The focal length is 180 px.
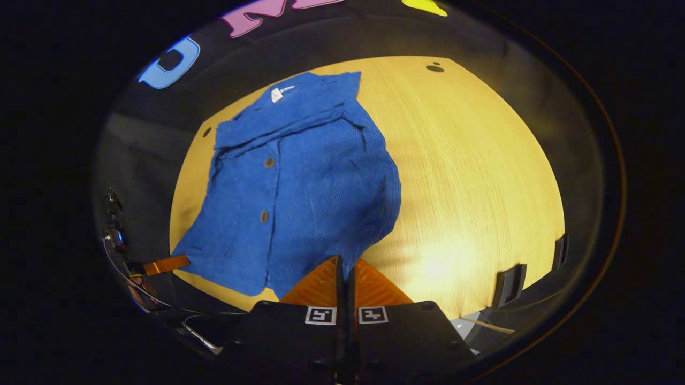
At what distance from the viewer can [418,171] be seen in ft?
0.744

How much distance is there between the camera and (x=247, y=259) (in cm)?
24.0

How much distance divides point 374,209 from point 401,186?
0.053 metres

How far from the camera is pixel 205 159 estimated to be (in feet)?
1.343

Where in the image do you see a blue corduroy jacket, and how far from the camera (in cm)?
[299, 181], 26.2 cm

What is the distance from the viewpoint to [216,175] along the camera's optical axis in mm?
301

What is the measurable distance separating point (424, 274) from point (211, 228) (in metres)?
0.393

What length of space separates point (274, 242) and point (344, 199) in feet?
0.429

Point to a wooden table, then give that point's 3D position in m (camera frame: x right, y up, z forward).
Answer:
[471,171], at (0.193, 0.043, 0.205)

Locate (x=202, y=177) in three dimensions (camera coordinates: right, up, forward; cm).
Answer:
(-42.3, 6.4, 38.0)

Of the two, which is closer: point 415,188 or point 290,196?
point 415,188

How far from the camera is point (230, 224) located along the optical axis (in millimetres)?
270

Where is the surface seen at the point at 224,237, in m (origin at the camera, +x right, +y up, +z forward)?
(-0.232, -0.090, 0.267)

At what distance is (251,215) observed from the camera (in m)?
0.260

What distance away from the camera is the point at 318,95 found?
32.1cm

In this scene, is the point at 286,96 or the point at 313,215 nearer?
the point at 313,215

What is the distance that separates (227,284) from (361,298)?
308mm

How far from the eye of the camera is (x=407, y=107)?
0.898 feet
